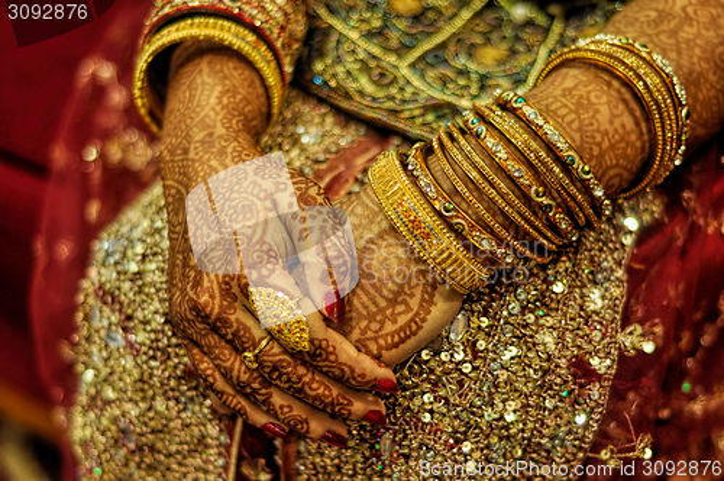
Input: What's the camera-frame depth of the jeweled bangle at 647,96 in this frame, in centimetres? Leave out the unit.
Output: 27.8
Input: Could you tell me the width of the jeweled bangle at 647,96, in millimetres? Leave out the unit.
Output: 65
